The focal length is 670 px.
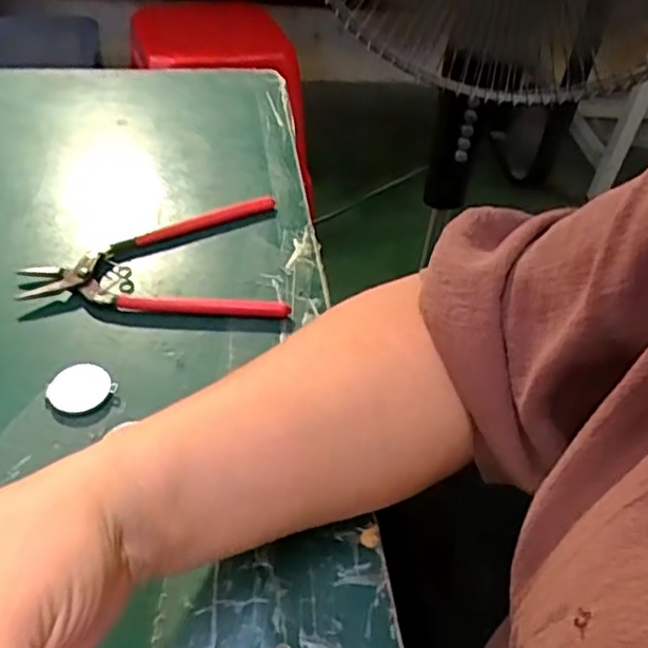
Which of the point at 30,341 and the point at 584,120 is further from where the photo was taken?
the point at 584,120

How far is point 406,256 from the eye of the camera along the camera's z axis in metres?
1.651

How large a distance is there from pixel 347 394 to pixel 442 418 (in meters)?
0.044

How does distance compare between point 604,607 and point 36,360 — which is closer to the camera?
point 604,607

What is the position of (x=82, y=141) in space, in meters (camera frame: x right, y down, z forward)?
(-0.181, -0.137, 0.506)

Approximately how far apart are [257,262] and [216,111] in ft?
0.645

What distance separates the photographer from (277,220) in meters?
0.453

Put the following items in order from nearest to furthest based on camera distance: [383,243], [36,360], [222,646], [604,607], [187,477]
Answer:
[604,607] < [187,477] < [222,646] < [36,360] < [383,243]

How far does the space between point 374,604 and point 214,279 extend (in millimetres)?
213

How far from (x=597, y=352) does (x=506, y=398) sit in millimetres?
52

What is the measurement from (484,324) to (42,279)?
0.848 ft

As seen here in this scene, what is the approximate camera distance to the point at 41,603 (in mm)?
170

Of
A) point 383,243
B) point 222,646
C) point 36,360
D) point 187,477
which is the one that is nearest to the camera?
point 187,477

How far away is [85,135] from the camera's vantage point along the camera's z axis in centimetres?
51.2

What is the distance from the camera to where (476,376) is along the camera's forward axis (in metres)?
0.284

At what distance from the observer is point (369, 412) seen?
0.271 metres

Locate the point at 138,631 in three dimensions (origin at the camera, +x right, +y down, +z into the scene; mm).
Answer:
(-72, 120, 264)

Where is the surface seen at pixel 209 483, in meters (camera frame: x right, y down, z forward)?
(-0.040, 0.055, 0.234)

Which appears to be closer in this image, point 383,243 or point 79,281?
point 79,281

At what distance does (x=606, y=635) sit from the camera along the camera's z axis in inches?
7.62

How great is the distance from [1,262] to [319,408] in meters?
0.252

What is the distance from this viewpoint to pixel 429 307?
295 mm

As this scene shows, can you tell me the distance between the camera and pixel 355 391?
274mm
